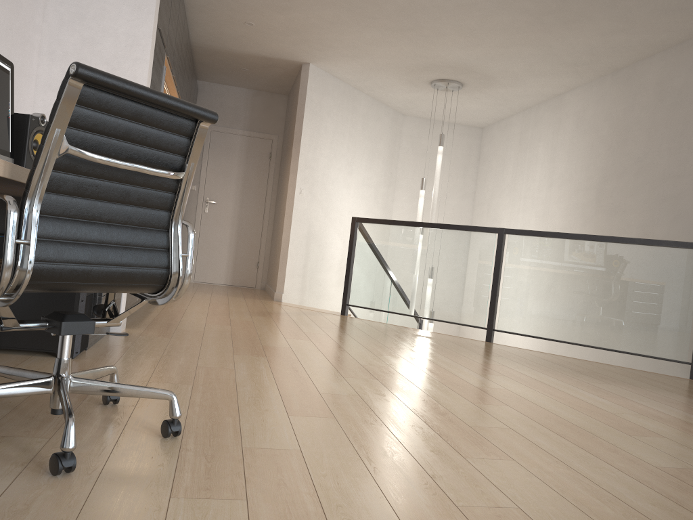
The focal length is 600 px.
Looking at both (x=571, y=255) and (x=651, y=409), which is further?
(x=571, y=255)

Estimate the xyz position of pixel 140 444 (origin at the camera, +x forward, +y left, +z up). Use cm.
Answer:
(174, 60, -53)

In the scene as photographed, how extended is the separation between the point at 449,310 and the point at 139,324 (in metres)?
2.76

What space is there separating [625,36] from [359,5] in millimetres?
2247

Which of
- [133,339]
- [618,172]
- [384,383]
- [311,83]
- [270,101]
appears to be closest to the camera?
[384,383]

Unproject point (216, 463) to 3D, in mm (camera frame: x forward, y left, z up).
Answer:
(1661, 360, -563)

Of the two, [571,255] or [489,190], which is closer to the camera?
[571,255]

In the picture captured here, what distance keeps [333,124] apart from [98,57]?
397 cm

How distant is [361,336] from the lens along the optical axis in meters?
4.61

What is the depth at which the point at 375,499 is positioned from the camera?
5.06 feet

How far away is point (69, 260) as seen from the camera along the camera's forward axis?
61.6 inches

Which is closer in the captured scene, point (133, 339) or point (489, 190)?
point (133, 339)

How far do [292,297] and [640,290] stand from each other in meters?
3.68

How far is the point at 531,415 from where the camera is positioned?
2671 mm

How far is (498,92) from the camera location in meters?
7.00

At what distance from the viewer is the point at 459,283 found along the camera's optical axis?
5427 millimetres

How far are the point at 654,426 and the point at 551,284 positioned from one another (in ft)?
7.70

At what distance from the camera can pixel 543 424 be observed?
2536 mm

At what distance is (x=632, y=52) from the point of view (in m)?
5.35

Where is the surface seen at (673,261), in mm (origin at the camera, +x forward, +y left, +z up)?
(4512, -2455, -8)

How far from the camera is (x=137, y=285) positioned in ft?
5.81

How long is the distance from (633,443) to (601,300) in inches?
101

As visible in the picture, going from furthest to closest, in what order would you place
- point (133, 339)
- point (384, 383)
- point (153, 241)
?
point (133, 339), point (384, 383), point (153, 241)
